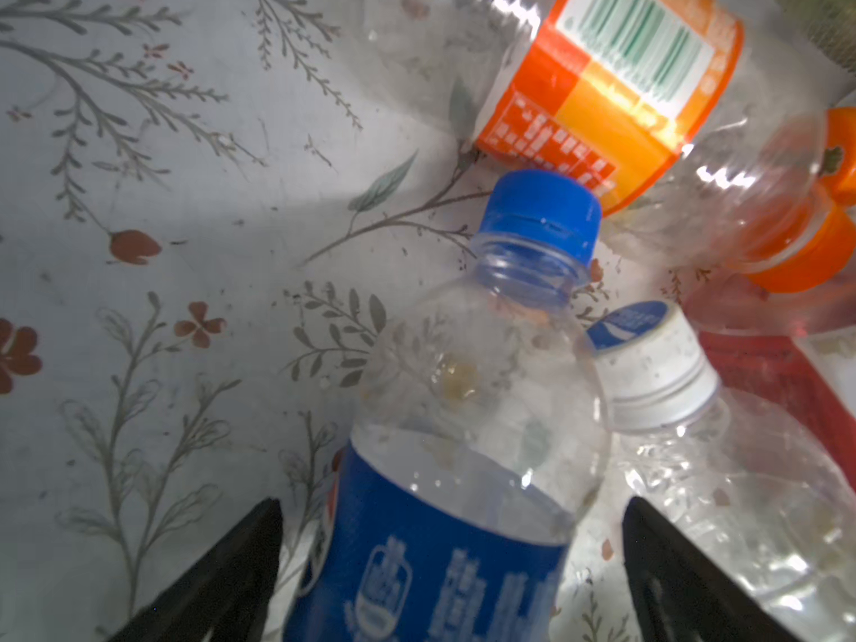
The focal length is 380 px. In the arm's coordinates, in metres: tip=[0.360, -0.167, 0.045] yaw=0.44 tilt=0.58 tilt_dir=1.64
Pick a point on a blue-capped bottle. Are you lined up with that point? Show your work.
Blue-capped bottle: pixel (433, 525)
Going straight down, the gripper lands at: (447, 524)
Offset right in the picture ≈ -0.009 m
Offset up in the picture ≈ 0.012 m
Picture right, in the arm's axes = (cos(yaw), sin(yaw)) = (cos(0.44), sin(0.44)) = (0.905, 0.426)
Picture up, in the arm's axes = (-sin(yaw), cos(yaw)) = (-0.426, 0.905)
Move = offset right × picture right + offset up × picture up = -0.009 × (0.905, 0.426) + 0.012 × (-0.426, 0.905) = (-0.013, 0.007) m
Target = tip + move = (0.360, -0.167) + (-0.013, 0.007) = (0.347, -0.160) m
Length of the move = √((-0.013)² + 0.007²) = 0.015 m
Lined up (within 0.02 m)? 0.015 < 0.02, so yes
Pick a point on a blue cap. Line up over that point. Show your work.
Blue cap: pixel (542, 209)
Going straight down, the gripper lands at: (447, 524)
Offset right in the picture ≈ 0.021 m
Offset up in the picture ≈ 0.073 m
Picture right, in the arm's axes = (cos(yaw), sin(yaw)) = (cos(0.44), sin(0.44)) = (0.905, 0.426)
Picture up, in the arm's axes = (-sin(yaw), cos(yaw)) = (-0.426, 0.905)
Move = offset right × picture right + offset up × picture up = 0.021 × (0.905, 0.426) + 0.073 × (-0.426, 0.905) = (-0.012, 0.075) m
Target = tip + move = (0.360, -0.167) + (-0.012, 0.075) = (0.348, -0.092) m
Length of the move = √((-0.012)² + 0.075²) = 0.076 m
Lined up already (within 0.02 m)? 0.076 ≥ 0.02, so no
